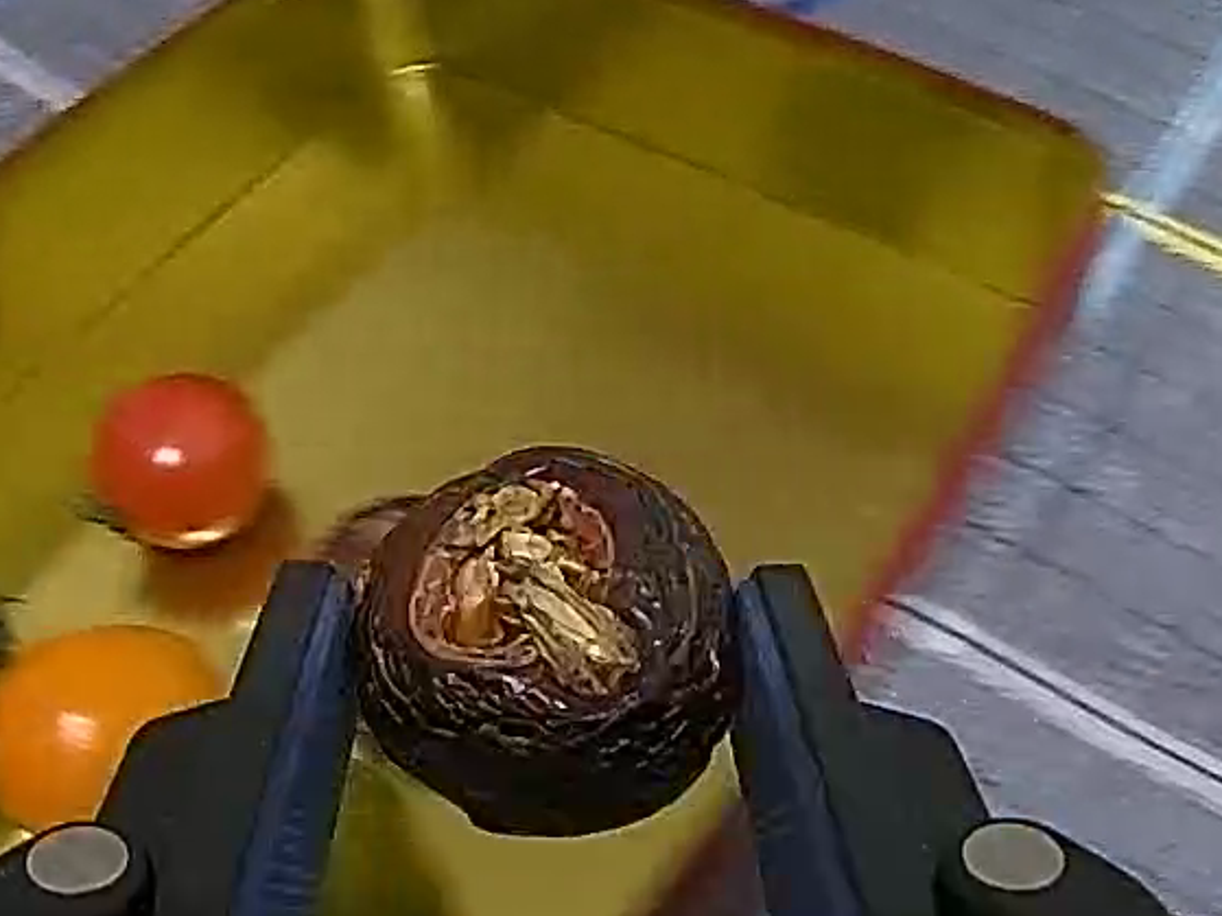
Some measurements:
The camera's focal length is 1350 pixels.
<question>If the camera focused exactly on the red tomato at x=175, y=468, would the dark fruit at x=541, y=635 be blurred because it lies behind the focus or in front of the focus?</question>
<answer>in front of the focus</answer>
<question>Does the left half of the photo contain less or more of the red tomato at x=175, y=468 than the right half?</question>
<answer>more</answer>
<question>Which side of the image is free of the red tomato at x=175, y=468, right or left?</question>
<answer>right</answer>
